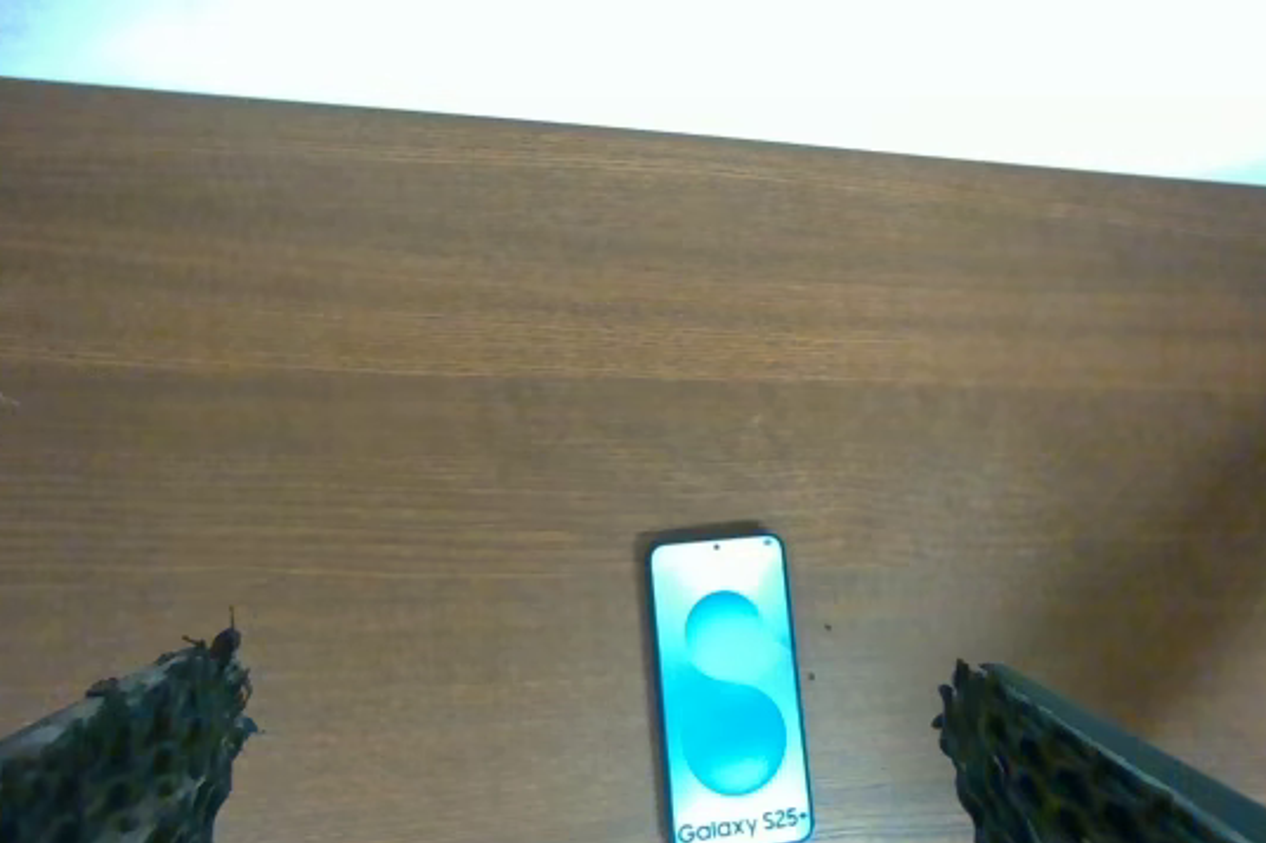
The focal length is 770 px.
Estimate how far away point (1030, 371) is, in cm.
47.3
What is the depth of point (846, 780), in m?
0.409
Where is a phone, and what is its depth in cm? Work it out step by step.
Location: (719, 589)
Opposite edges: (661, 700), (797, 686)
Size in pixels = √((797 − 661)² + (700 − 686)²) = 137 px
Real size ≈ 7.3 cm
Depth = focal length × real size / size in pixels = 770 × 7.3 / 137 = 41.0 cm
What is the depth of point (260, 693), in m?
0.363
